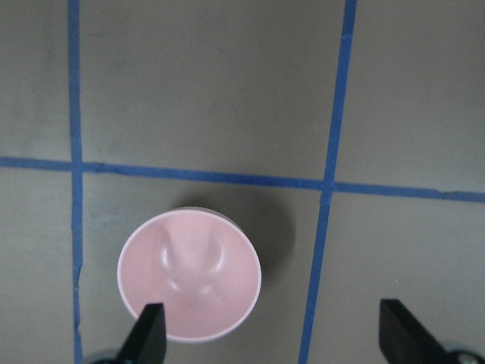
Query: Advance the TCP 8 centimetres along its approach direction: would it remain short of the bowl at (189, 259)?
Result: yes
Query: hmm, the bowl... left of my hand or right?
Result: left
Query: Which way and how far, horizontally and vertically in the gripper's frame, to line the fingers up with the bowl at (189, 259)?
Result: 6.7 centimetres left / 3.7 centimetres down
